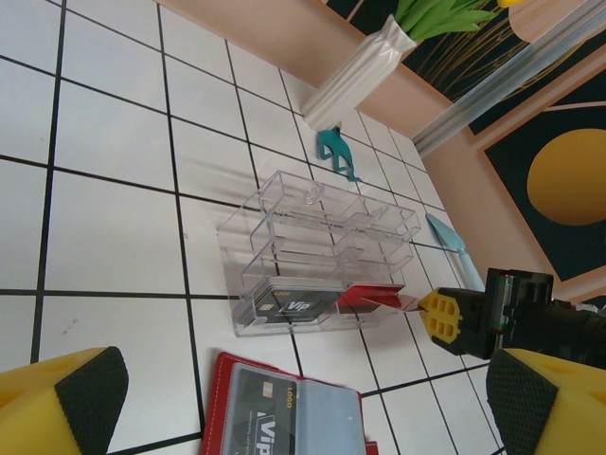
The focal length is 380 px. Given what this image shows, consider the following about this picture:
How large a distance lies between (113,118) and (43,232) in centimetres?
13.5

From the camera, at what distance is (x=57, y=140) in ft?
0.957

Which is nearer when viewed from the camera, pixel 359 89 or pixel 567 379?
pixel 567 379

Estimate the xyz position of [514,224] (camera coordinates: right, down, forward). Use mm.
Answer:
(420, -11, 732)

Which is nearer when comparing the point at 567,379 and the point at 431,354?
the point at 567,379

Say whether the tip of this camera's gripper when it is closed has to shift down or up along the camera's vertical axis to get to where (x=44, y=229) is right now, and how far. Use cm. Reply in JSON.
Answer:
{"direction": "up", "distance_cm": 3.4}

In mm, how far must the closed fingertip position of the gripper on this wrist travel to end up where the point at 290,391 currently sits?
229

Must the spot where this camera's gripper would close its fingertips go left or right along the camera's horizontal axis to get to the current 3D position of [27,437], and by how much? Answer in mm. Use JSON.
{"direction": "left", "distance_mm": 48}

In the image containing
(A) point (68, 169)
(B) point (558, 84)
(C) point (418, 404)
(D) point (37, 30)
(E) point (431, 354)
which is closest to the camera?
(A) point (68, 169)

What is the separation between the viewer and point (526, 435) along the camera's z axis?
0.079 metres

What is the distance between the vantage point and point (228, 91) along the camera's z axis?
1.574ft

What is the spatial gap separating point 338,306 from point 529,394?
0.294m

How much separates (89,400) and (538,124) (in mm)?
865

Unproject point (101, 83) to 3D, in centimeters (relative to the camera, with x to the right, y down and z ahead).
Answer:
(-18.8, -13.7, 34.9)

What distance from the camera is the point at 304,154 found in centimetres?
52.2

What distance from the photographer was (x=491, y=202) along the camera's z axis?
0.772 m

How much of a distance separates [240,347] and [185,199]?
0.143 meters

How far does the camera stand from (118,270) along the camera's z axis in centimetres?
27.3

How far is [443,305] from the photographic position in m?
0.331

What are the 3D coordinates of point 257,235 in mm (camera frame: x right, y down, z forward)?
(-45, 6, 381)

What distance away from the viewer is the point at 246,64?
54.4 cm

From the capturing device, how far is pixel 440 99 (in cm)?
80.4

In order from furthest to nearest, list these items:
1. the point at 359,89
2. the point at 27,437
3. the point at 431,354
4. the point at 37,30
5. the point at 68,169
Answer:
the point at 359,89
the point at 431,354
the point at 37,30
the point at 68,169
the point at 27,437

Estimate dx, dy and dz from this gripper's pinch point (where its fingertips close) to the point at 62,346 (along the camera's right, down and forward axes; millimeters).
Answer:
(-147, 37, 133)

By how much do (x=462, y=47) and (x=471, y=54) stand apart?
1.23 inches

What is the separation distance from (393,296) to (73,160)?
32.2 cm

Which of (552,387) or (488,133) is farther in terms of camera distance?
(488,133)
